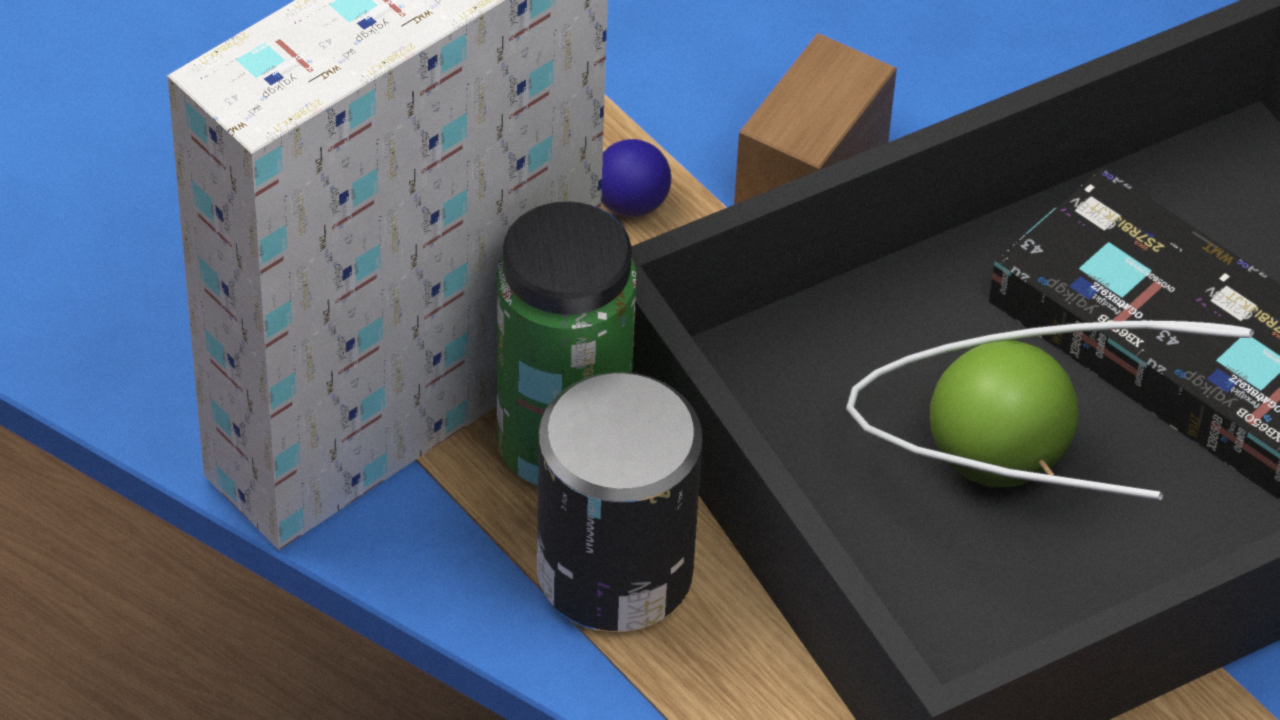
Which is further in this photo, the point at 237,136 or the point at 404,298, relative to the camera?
the point at 404,298

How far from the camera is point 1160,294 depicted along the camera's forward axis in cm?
196.9

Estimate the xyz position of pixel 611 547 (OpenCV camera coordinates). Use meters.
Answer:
(-0.013, 0.085, 1.819)

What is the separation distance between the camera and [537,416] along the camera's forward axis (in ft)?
6.17

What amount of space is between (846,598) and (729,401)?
122mm

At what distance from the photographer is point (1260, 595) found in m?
1.84

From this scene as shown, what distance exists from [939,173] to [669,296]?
0.506 ft

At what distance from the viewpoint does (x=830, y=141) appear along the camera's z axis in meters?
1.99

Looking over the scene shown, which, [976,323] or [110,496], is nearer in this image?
[976,323]

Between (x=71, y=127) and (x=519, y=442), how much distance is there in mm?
330

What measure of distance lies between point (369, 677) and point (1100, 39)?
2.480 feet

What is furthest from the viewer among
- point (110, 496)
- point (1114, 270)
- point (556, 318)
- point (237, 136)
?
point (110, 496)

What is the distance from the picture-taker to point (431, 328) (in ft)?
6.13

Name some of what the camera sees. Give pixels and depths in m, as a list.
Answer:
- can [617, 501]: 1.792 m

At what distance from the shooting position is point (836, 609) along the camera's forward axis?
1.82 meters

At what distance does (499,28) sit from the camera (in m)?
1.75

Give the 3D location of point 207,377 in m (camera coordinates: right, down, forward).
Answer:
(-0.200, 0.008, 1.855)

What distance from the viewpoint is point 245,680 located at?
8.614ft
